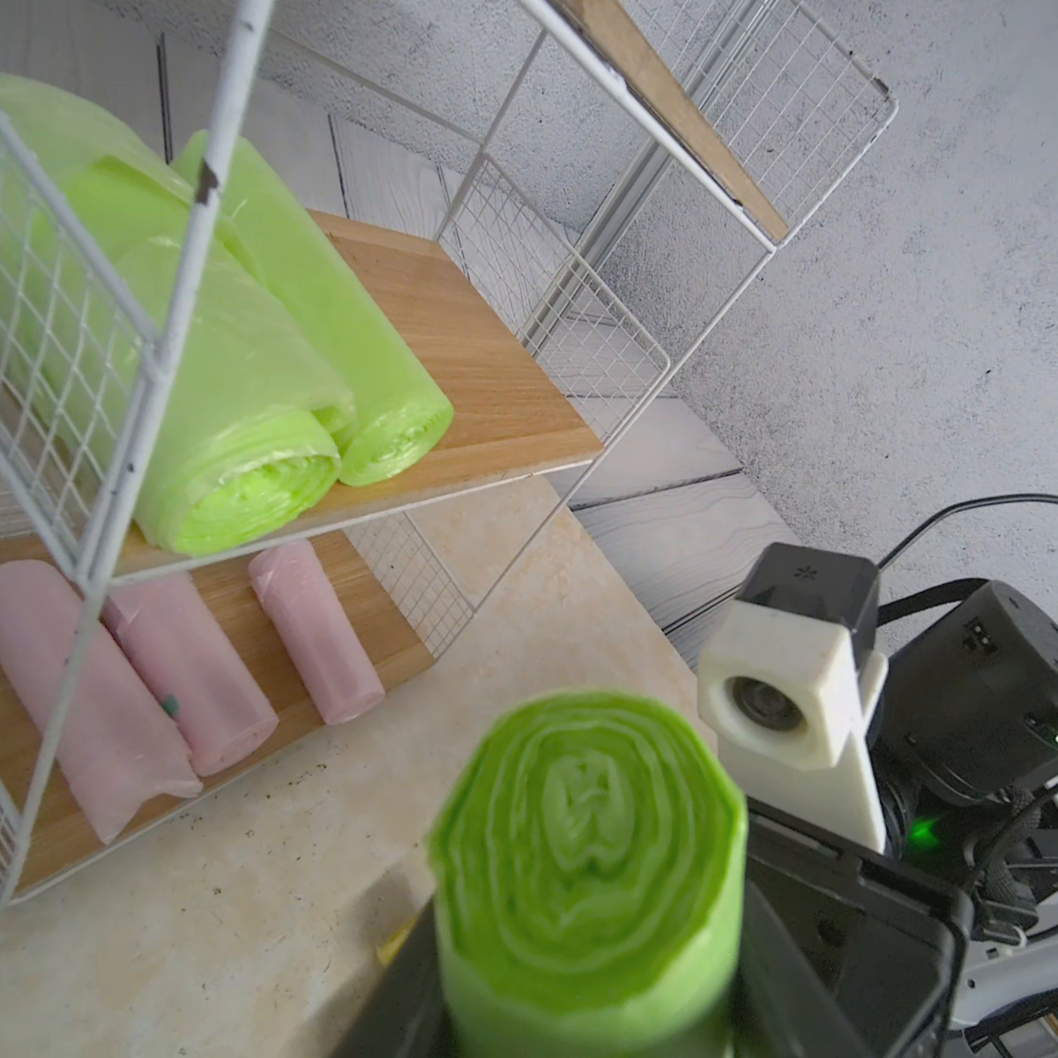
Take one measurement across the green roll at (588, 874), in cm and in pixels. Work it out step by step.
Physical span ≈ 3.7 cm
Opposite edges: (435, 874), (743, 874)
Span in the image = 743 − 435 = 308 px
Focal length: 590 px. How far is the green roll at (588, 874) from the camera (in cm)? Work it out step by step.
Depth = focal length × physical span ÷ span in the image = 590 × 3.7 ÷ 308 = 7.1 cm
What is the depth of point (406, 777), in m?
0.449
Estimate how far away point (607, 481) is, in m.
0.846
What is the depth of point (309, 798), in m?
0.394
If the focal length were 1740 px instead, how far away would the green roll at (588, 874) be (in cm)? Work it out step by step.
Depth = focal length × physical span ÷ span in the image = 1740 × 3.7 ÷ 308 = 20.9 cm
